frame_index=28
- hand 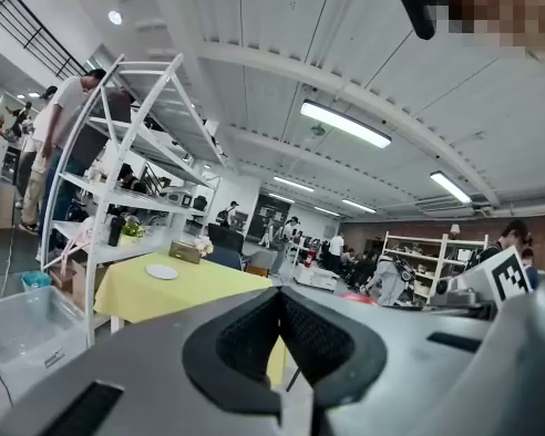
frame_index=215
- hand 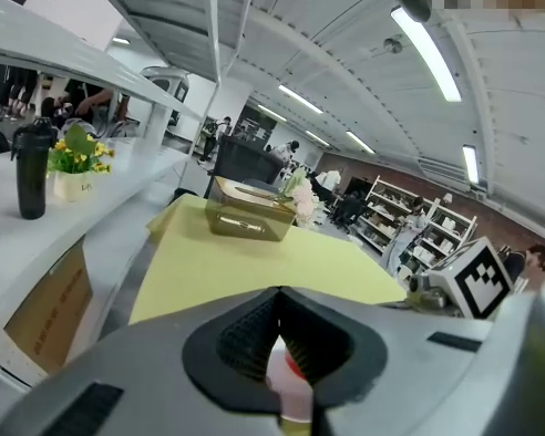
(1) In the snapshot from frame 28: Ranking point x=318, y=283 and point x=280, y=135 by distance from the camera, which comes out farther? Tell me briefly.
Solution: Point x=318, y=283, by depth.
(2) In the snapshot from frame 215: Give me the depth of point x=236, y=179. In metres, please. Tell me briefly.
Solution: Its depth is about 1.25 m.
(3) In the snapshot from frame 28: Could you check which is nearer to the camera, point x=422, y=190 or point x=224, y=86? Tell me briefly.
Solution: Point x=224, y=86, by the look of it.
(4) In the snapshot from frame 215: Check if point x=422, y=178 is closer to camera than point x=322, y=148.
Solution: Yep.
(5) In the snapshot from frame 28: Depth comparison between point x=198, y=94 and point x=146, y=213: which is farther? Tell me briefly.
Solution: My answer is point x=146, y=213.
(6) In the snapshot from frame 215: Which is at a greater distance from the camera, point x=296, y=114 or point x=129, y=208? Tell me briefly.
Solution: The farther one is point x=296, y=114.
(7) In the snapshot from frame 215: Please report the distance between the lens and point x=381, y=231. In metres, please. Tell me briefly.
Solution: The camera is 4.11 m from point x=381, y=231.
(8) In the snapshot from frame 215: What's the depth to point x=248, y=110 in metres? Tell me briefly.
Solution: 4.42 m.
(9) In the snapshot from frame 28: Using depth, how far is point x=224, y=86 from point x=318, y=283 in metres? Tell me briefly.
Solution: approx 4.37 m
